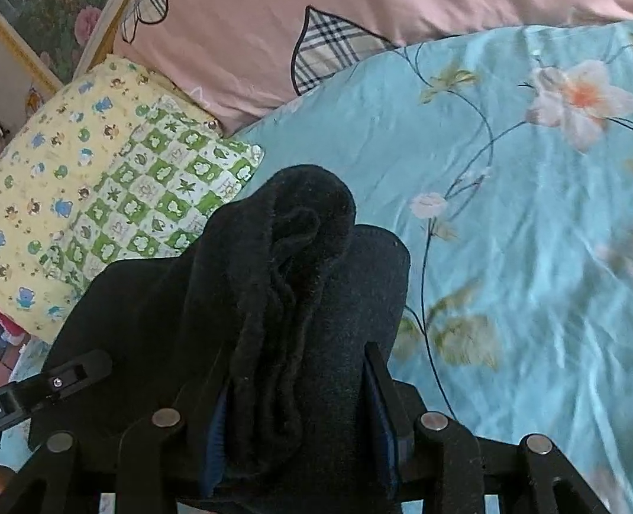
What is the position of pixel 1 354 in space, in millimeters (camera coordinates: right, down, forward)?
(-2210, 699, 1777)

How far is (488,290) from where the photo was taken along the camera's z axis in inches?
7.98

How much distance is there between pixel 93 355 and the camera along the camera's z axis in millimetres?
182

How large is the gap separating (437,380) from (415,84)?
1.028ft

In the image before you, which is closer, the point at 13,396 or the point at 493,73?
the point at 13,396

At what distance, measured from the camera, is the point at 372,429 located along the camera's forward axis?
0.296 ft

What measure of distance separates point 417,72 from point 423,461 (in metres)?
0.395

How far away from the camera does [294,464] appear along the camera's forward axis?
0.298 ft

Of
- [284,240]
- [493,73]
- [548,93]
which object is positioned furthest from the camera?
[493,73]

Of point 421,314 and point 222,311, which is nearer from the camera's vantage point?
point 222,311

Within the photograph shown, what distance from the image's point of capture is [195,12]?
42.6 centimetres

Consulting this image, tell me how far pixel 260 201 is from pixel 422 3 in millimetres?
361

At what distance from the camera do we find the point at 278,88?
511 mm

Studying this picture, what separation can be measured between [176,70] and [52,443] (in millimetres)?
623

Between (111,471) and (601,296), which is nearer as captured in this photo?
(111,471)

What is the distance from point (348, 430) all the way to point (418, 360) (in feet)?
0.393

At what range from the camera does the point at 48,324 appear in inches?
18.76

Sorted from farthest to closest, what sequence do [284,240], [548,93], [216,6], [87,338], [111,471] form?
1. [216,6]
2. [548,93]
3. [87,338]
4. [284,240]
5. [111,471]

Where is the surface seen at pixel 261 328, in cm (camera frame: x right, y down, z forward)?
(-1.5, 2.0, 9.9)

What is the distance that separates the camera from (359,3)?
1.163ft

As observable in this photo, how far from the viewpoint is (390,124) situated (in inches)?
14.42

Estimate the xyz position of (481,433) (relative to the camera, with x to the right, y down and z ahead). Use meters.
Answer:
(0.083, 0.087, 0.153)

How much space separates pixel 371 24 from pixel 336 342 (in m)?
0.411
